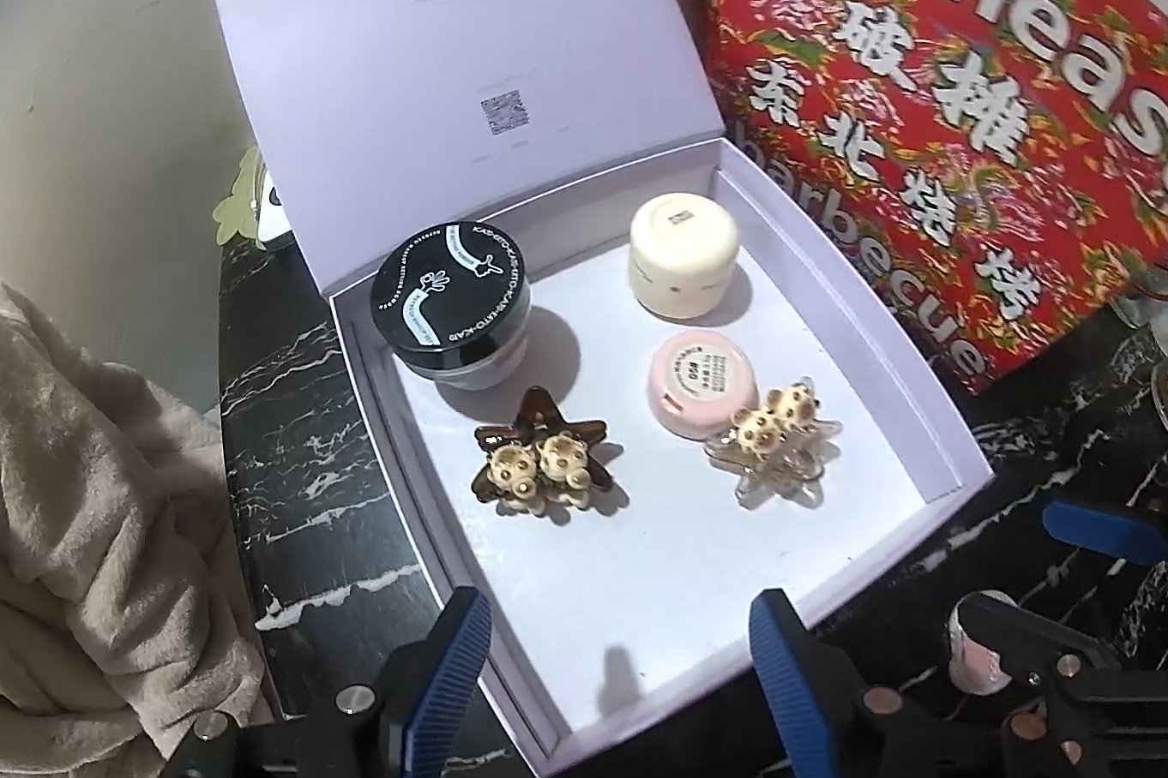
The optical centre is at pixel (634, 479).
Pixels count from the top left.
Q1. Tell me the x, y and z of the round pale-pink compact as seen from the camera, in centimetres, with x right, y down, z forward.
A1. (3.6, -3.4, 23.4)

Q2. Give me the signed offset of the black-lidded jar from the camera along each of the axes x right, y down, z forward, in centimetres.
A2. (-6.9, -6.4, 19.6)

